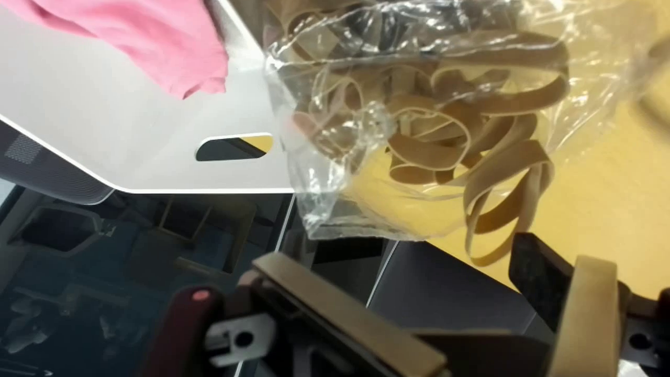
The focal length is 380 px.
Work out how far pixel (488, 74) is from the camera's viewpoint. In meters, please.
0.141

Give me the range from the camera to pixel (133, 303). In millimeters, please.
3267

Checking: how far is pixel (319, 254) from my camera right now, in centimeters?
354.2

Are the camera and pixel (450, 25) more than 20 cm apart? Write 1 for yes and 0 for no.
0

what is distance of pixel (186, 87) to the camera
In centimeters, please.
30.2

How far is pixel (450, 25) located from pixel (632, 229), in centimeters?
57.0

